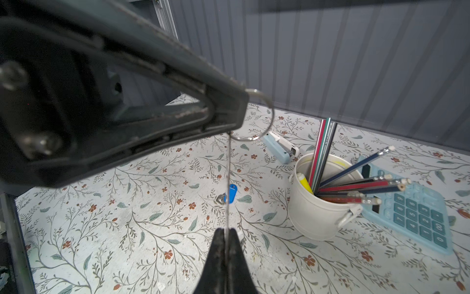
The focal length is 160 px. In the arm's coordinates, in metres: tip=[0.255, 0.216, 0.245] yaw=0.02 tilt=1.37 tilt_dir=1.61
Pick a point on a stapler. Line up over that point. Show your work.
Stapler: pixel (283, 149)
Where the gripper would land: below the image
Offset right in the image ≈ 0.129 m
Offset up in the image ≈ 0.277 m
Image right, in the arm's axes = (cos(yaw), sin(yaw)) = (cos(0.02), sin(0.02)) = (1.000, 0.020)
Image up, in the arm's axes = (-sin(yaw), cos(yaw)) = (-0.020, 1.000)
Move = offset right · image right + offset up · image up = 0.129 · (1.000, 0.020) + 0.277 · (-0.020, 1.000) = (0.123, 0.280) m
New position = tip + move = (0.255, 0.216) + (0.123, 0.280) = (0.378, 0.496) m
Length of the move = √(0.123² + 0.280²) = 0.306 m
Lined up before moving (within 0.02 m)? 0.306 ≥ 0.02, so no
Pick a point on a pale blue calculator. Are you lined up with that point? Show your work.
Pale blue calculator: pixel (412, 211)
Where the gripper would land: below the image
Offset right in the image ≈ 0.303 m
Offset up in the image ≈ 0.108 m
Image right, in the arm's axes = (cos(yaw), sin(yaw)) = (cos(0.02), sin(0.02)) = (1.000, 0.020)
Image up, in the arm's axes = (-sin(yaw), cos(yaw)) = (-0.020, 1.000)
Move = offset right · image right + offset up · image up = 0.303 · (1.000, 0.020) + 0.108 · (-0.020, 1.000) = (0.301, 0.114) m
New position = tip + move = (0.255, 0.216) + (0.301, 0.114) = (0.556, 0.330) m
Length of the move = √(0.301² + 0.114²) = 0.322 m
Lined up (within 0.02 m)? 0.322 ≥ 0.02, so no
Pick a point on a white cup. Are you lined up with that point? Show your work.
White cup: pixel (317, 216)
Where the gripper would land: below the image
Offset right in the image ≈ 0.124 m
Offset up in the image ≈ 0.088 m
Image right, in the arm's axes = (cos(yaw), sin(yaw)) = (cos(0.02), sin(0.02)) = (1.000, 0.020)
Image up, in the arm's axes = (-sin(yaw), cos(yaw)) = (-0.020, 1.000)
Move = offset right · image right + offset up · image up = 0.124 · (1.000, 0.020) + 0.088 · (-0.020, 1.000) = (0.122, 0.090) m
New position = tip + move = (0.255, 0.216) + (0.122, 0.090) = (0.377, 0.306) m
Length of the move = √(0.122² + 0.090²) = 0.152 m
Lined up (within 0.02 m)? 0.152 ≥ 0.02, so no
